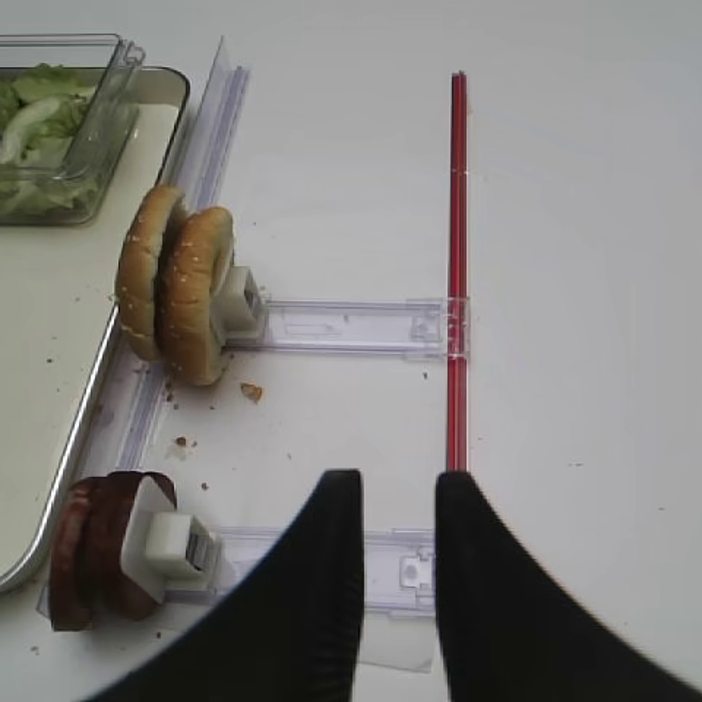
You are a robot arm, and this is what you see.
<question>Work out how far left or right the sesame bun halves near (x=177, y=294) is from the claw. Give it in millimetres.</question>
<answer>left by 101 millimeters</answer>
<question>In order to align with the meat patties near (x=91, y=544), should the arm translate left or right?</question>
<answer>left</answer>
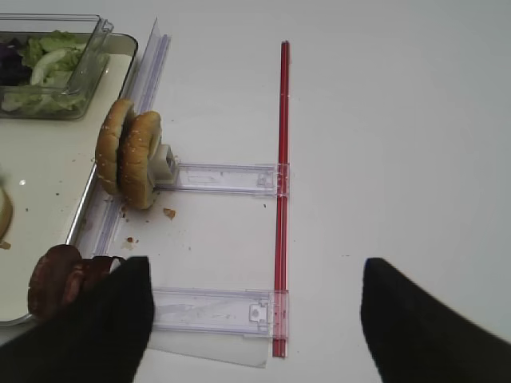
<question>Work out how far left or right the sesame buns near (x=129, y=159) is from the claw. Give it in millimetres.</question>
<answer>left by 106 millimeters</answer>
<question>In order to align with the red strip near (x=281, y=200), should the arm translate left or right?</question>
<answer>right</answer>
